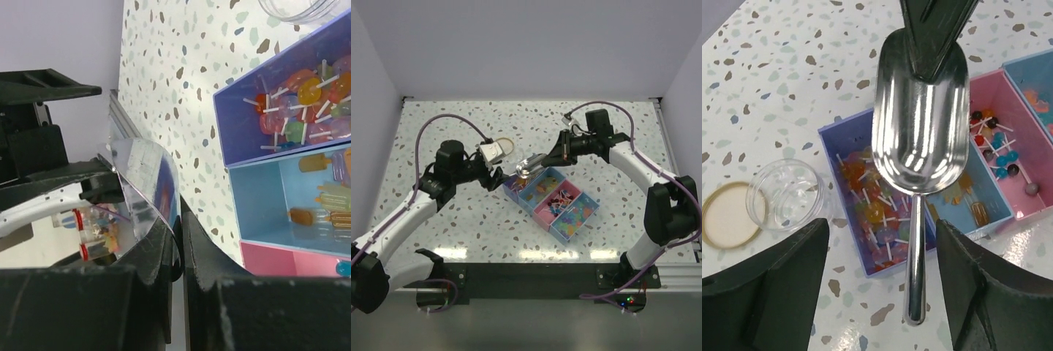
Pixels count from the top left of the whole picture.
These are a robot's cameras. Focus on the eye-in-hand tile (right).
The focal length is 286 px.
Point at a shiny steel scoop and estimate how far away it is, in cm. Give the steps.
Position in the image: (921, 124)
Endpoints: (910, 323), (923, 82)
Size in the image = √((923 − 910)² + (323 − 82)²) = 241 px
True size ≈ 14.0 cm
Depth = focal length × true size / size in the image = 286 × 14.0 / 241 = 16.6 cm
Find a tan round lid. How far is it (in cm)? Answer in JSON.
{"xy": [728, 215], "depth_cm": 35.8}
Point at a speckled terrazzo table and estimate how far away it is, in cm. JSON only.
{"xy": [768, 88], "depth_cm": 43.8}
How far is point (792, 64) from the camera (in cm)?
45.4
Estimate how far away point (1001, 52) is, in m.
0.438
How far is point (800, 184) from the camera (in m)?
0.371
